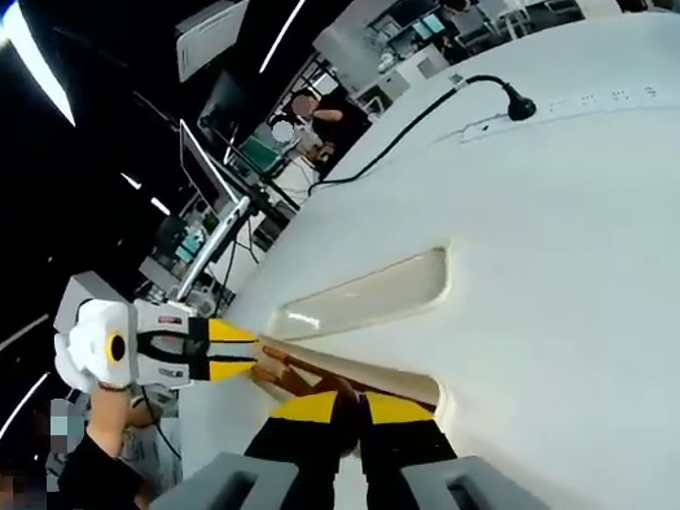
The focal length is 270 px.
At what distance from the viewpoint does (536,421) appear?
0.254ft

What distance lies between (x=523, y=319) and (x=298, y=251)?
377mm

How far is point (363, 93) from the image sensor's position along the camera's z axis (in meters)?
3.05

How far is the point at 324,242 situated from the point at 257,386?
21.6 centimetres

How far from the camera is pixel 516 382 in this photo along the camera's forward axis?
0.10 m

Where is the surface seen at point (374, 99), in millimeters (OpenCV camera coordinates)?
(406, -1926, 2961)

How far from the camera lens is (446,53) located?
273.6cm

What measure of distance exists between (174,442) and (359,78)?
210.35 inches

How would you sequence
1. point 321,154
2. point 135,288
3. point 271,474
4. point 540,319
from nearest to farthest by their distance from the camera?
point 271,474 → point 540,319 → point 321,154 → point 135,288

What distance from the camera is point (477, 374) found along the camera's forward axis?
0.12m

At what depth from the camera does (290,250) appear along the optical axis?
0.49 meters

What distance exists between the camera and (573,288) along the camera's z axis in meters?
0.10

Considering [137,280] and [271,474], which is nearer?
[271,474]

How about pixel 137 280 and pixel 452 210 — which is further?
pixel 137 280

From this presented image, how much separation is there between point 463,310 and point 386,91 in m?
3.30

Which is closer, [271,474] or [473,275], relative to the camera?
[271,474]

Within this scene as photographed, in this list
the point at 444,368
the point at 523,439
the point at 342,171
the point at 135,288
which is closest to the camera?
the point at 523,439

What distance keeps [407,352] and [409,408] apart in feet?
0.26

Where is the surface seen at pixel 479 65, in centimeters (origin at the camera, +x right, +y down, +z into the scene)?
(34.0, -48.3, 49.7)

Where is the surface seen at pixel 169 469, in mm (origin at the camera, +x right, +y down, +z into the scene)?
(-532, 634, 509)

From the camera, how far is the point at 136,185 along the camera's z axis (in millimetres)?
3566

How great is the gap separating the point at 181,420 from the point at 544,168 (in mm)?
620

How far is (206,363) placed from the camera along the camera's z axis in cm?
22.1
